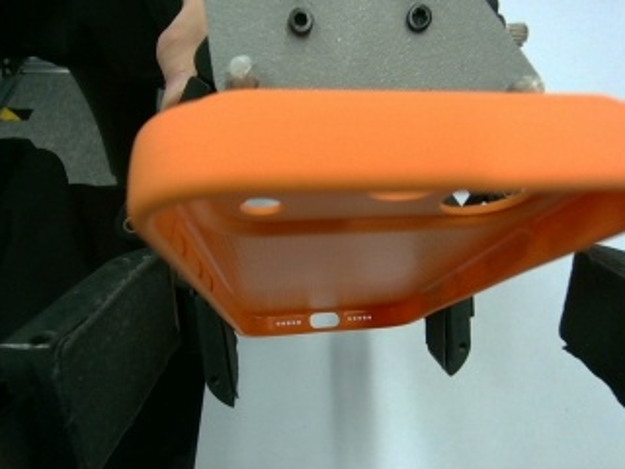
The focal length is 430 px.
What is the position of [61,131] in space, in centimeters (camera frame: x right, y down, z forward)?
(-70.4, -28.9, 121.9)

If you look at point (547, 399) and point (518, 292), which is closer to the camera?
point (547, 399)

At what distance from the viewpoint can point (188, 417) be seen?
22.4cm

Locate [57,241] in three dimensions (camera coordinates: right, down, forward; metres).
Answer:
(-0.166, 0.004, 0.283)

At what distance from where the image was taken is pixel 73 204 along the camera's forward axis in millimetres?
324

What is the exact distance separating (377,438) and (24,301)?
0.215 metres

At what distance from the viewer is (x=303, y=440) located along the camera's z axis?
21.6 centimetres

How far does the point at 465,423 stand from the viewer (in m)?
0.221

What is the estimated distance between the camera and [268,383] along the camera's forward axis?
23.0 cm

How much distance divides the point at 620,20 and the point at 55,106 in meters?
1.377

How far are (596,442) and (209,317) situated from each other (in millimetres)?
217

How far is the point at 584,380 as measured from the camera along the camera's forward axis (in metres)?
0.233

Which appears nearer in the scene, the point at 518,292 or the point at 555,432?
the point at 555,432

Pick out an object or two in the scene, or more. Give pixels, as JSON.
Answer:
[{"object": "case", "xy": [407, 235]}]

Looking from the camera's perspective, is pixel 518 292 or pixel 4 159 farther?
pixel 4 159

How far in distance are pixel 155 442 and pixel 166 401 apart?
0.020m

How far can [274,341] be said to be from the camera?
0.243 m

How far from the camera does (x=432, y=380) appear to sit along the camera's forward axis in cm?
23.3
